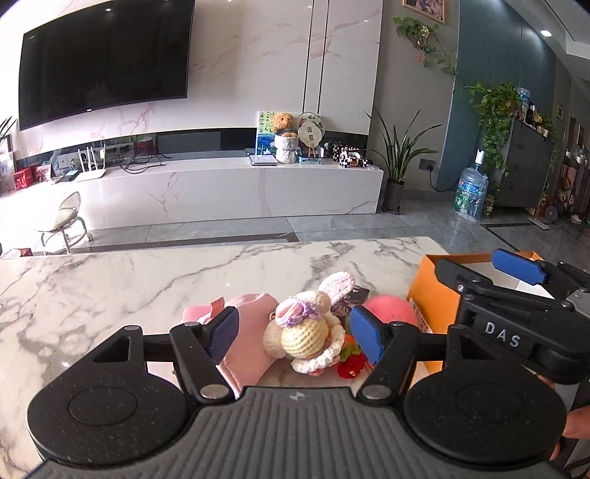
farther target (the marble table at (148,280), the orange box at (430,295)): The marble table.
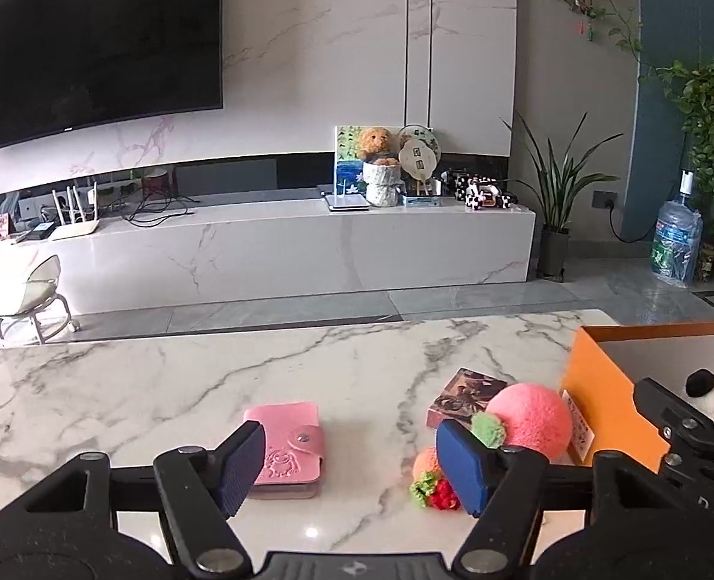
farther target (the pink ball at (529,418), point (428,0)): Point (428,0).
